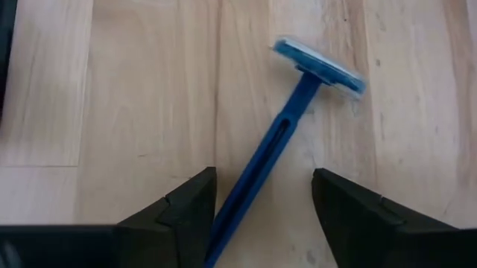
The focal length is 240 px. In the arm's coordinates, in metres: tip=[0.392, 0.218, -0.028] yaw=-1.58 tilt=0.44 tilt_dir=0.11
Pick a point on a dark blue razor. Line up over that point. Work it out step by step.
Dark blue razor: pixel (283, 141)
Spot straight below the gripper: (262, 176)
Offset right in the image ≈ 0.010 m
Offset up in the image ≈ 0.016 m
Image right, in the arm's axes = (cos(yaw), sin(yaw)) = (cos(-1.58), sin(-1.58)) = (-0.009, -1.000)
Image up, in the arm's axes = (-sin(yaw), cos(yaw)) = (1.000, -0.009)
Move = offset right · image right + offset up · image up = 0.010 · (-0.009, -1.000) + 0.016 · (1.000, -0.009) = (0.016, -0.010) m
Goal = tip + move = (0.392, 0.218) + (0.016, -0.010) = (0.408, 0.208) m
Distance to move = √(0.016² + (-0.010)²) = 0.019 m
Lined up before moving (within 0.02 m)? 0.019 < 0.02, so yes
